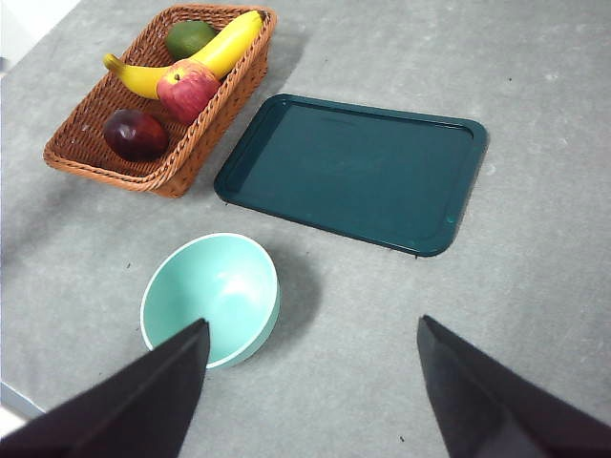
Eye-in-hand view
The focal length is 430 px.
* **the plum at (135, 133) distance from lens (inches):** 19
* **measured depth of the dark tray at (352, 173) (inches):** 18
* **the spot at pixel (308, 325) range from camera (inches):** 15
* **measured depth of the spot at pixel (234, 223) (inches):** 18
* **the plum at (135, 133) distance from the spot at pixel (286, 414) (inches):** 13
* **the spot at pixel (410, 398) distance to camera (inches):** 13
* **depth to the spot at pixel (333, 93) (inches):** 21
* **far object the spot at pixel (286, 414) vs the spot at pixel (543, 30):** spot at pixel (543, 30)
